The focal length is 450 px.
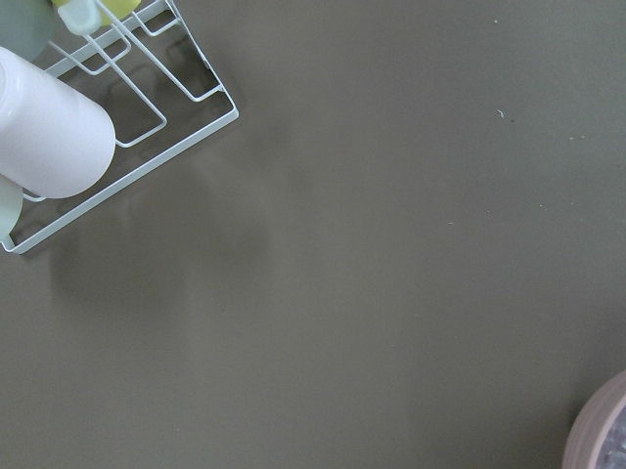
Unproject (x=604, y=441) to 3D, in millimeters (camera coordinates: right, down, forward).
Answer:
(187, 131, 290)

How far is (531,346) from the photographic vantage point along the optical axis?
353 mm

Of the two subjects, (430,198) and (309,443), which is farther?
(430,198)

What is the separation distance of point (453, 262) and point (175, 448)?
26.4 centimetres

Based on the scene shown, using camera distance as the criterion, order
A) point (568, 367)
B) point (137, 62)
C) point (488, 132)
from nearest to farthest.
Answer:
point (568, 367)
point (488, 132)
point (137, 62)

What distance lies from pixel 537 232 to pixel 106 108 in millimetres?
384

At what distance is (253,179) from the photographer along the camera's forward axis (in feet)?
1.274

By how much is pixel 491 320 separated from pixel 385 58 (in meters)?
0.240

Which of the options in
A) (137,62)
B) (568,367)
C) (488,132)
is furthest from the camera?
(137,62)

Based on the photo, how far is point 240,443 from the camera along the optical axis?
1.158 feet

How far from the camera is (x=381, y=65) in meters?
0.399

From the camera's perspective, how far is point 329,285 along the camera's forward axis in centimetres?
36.9

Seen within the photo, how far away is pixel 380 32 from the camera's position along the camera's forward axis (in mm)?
405

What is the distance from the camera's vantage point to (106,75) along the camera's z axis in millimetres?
410

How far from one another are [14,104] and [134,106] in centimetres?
17.0

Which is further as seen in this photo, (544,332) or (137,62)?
(137,62)

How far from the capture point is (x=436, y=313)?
0.361 metres

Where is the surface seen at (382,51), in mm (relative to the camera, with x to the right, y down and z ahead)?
(61, -164, 402)

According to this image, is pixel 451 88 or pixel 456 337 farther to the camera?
pixel 451 88

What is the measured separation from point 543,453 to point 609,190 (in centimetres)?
21.5

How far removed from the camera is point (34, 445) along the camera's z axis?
1.186 ft

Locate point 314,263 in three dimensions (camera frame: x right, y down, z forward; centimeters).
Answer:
(0.1, 2.1, 37.3)

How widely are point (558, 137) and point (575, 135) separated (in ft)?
0.048
